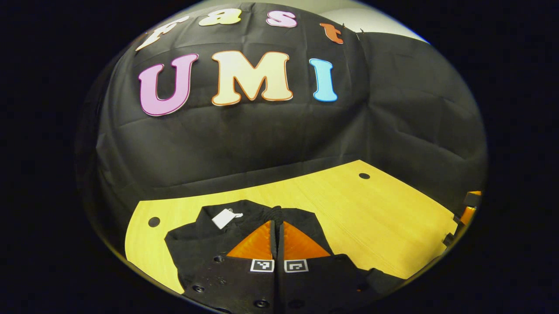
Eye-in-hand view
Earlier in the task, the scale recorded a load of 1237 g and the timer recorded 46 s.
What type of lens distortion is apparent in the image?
Fisheye distortion with dark borders
In this picture, how far from the camera is the point at column 200, row 99 (metres)? Just the number.
0.431
Of the point at column 185, row 172 and the black garment at column 205, row 244, which one is farther from the camera?
point at column 185, row 172
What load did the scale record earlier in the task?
The scale recorded a load of 1237 g.
Let me know the depth of the point at column 318, row 73. Report lengths in metres. Just the number.
0.509
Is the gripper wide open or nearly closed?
The gripper is nearly closed, with a narrow gap between its two fingers.
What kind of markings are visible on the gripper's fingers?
Each finger bears a square black-and-white fiducial marker.
